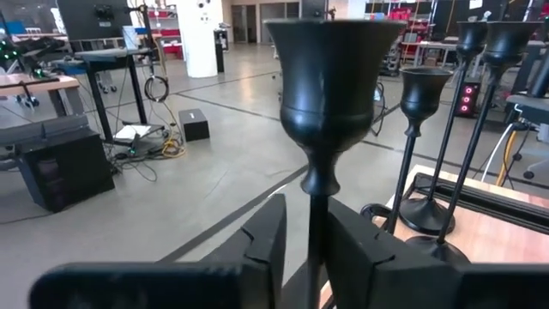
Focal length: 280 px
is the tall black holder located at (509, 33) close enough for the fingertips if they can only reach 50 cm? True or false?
true

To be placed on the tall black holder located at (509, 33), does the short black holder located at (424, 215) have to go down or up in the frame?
up

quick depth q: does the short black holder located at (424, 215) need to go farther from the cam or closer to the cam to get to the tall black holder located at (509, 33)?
closer

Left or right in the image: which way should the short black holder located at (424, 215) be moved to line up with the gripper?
left

